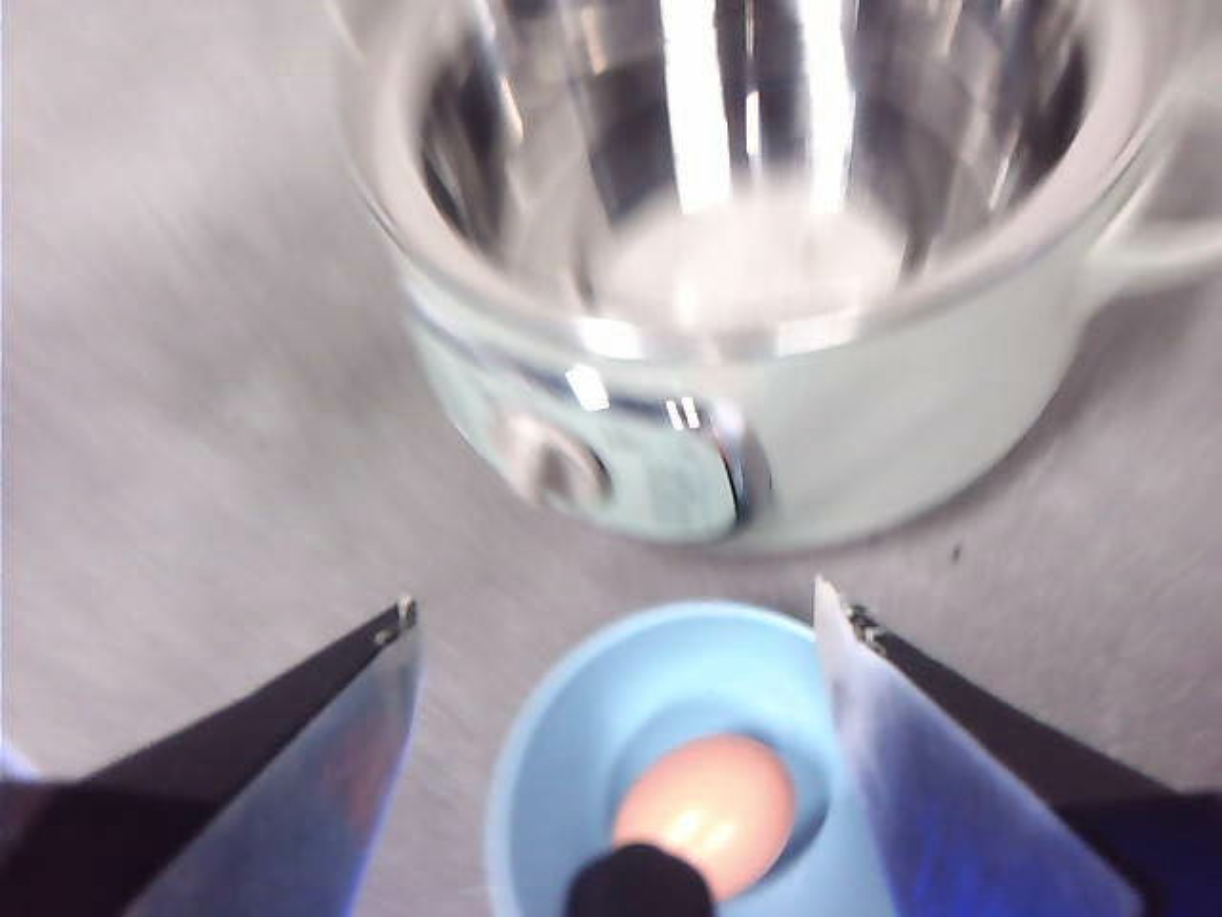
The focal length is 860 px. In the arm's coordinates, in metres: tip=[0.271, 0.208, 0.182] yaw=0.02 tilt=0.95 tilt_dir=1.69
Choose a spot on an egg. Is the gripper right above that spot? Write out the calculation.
Egg: at (715, 803)
Where the gripper would land: (685, 805)
Offset right in the image: about 0.009 m
Offset up in the image: about 0.001 m
Image right, in the arm's axes = (cos(yaw), sin(yaw)) = (cos(0.02), sin(0.02)) = (1.000, 0.020)
Image up, in the arm's axes = (-sin(yaw), cos(yaw)) = (-0.020, 1.000)
Move = offset right * image right + offset up * image up = 0.009 * (1.000, 0.020) + 0.001 * (-0.020, 1.000) = (0.009, 0.001) m
New position = tip + move = (0.271, 0.208) + (0.009, 0.001) = (0.280, 0.209) m
Distance to move = sqrt(0.009^2 + 0.001^2) = 0.009 m
Lined up (within 0.02 m)? 0.009 < 0.02, so yes
